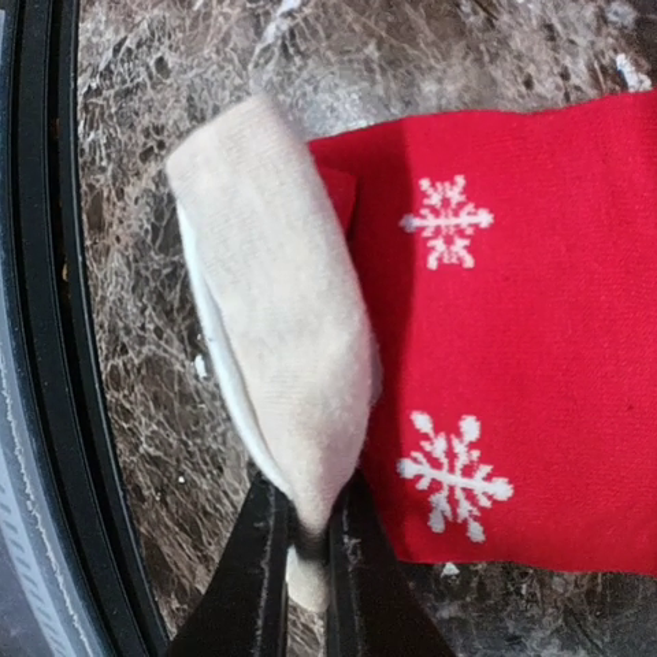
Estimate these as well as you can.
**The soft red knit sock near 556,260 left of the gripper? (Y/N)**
N

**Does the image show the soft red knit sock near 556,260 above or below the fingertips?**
above

